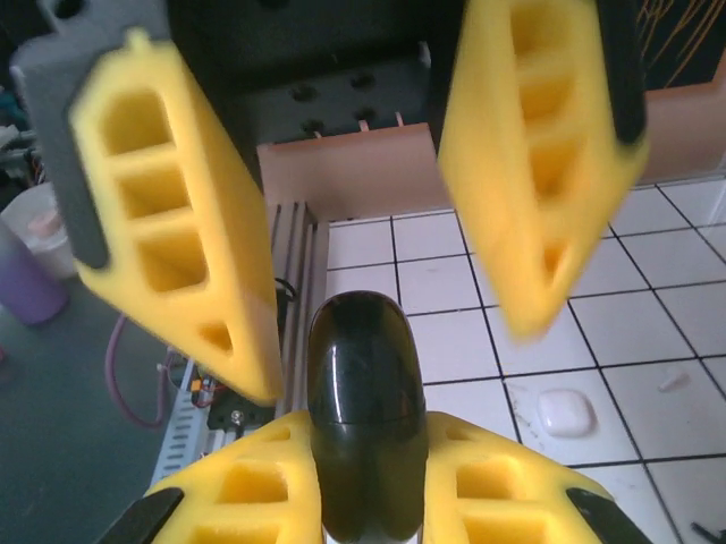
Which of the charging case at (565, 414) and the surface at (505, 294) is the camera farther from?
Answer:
charging case at (565, 414)
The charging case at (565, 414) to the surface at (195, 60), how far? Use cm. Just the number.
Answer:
44.8
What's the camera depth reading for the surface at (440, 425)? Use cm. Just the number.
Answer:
8.1
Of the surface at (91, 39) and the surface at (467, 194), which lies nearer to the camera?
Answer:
surface at (91, 39)
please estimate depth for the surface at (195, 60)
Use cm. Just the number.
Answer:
8.1
